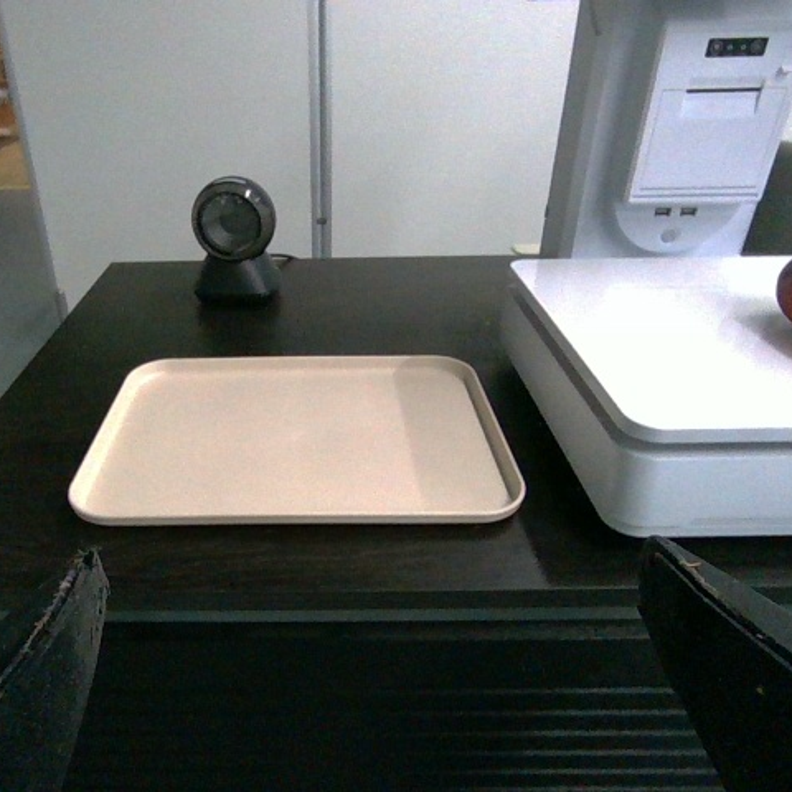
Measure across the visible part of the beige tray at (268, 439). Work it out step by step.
Physical size ≈ 30.0 cm
Opposite edges: (92, 441), (503, 438)
Apparent size = √((503 − 92)² + (441 − 438)²) = 411 px
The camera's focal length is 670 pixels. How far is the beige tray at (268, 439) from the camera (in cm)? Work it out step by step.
Distance from the camera = focal length × physical size / apparent size = 670 × 30.0 / 411 = 48.9 cm
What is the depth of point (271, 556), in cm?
40.4
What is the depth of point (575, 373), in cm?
44.3
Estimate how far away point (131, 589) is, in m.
0.386
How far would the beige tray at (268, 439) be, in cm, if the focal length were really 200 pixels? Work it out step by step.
Distance from the camera = focal length × physical size / apparent size = 200 × 30.0 / 411 = 14.6 cm
